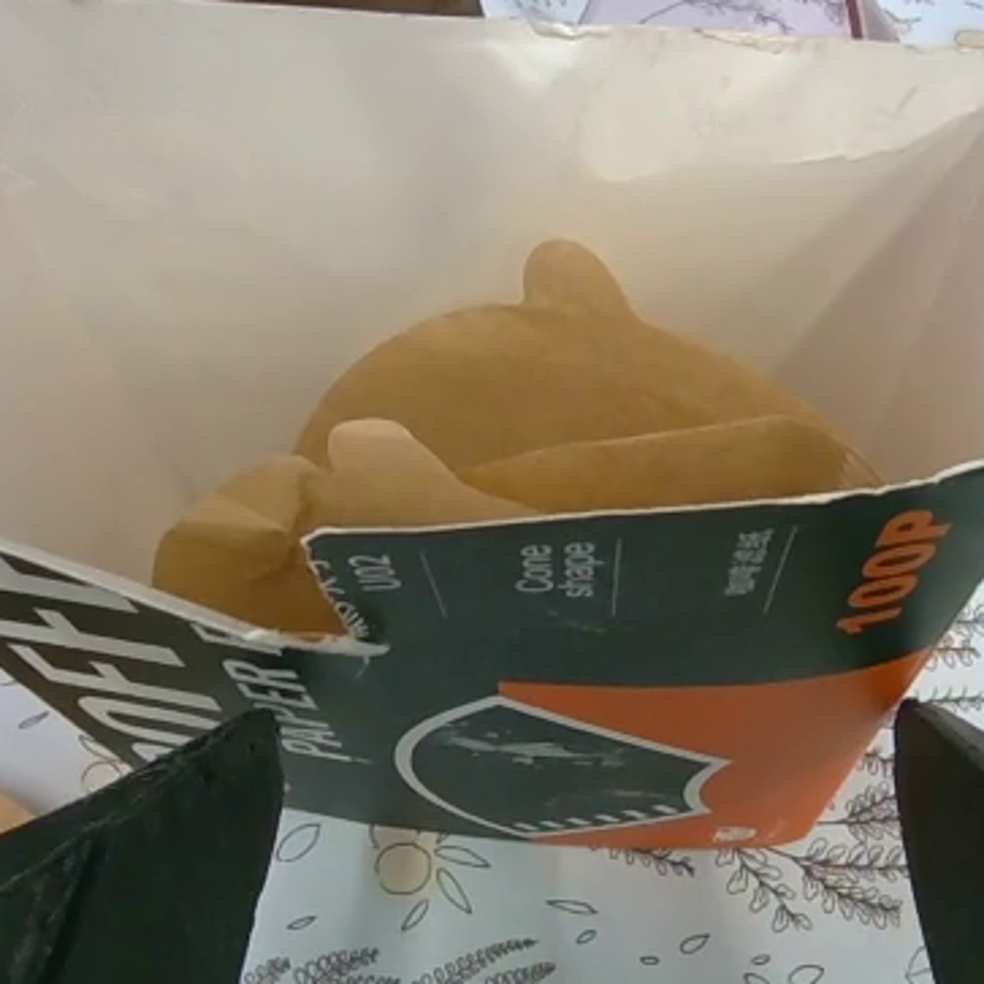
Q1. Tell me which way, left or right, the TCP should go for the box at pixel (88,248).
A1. left

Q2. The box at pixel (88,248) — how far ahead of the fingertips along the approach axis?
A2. roughly 4.2 centimetres

